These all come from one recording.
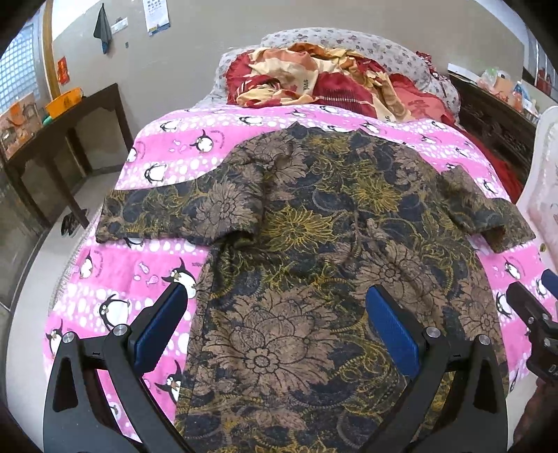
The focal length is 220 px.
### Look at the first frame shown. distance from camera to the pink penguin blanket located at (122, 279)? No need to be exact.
0.24 m

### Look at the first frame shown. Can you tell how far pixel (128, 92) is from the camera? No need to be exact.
1.09 m

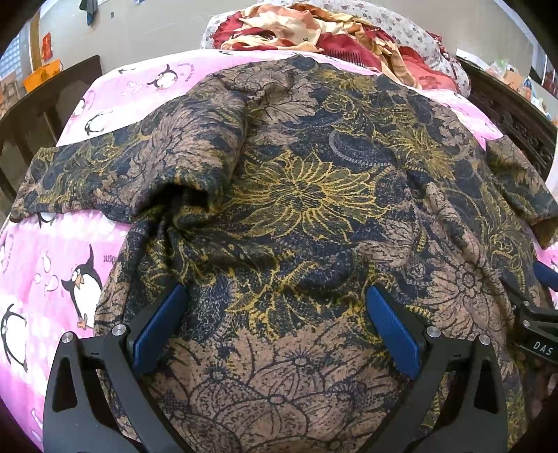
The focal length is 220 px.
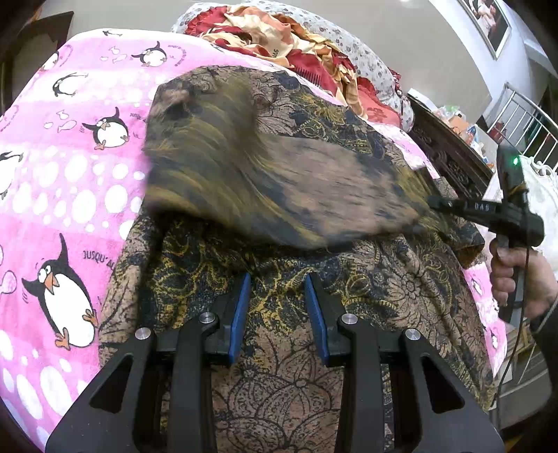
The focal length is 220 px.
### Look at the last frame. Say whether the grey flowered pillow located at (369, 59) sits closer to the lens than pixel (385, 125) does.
no

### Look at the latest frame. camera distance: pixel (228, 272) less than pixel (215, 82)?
yes

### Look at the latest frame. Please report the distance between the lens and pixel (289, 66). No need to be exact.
0.41 m

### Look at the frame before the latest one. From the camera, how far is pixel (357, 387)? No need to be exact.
0.07 m

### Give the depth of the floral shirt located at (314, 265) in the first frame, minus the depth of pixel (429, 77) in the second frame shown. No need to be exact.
-0.31 m

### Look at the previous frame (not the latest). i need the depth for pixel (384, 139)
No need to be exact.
0.17 m

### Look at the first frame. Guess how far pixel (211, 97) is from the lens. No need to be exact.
0.92 m

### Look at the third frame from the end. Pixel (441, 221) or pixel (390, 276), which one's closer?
pixel (390, 276)

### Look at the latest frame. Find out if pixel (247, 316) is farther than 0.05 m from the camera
yes

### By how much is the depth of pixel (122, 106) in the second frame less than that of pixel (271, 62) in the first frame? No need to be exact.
0.41 m

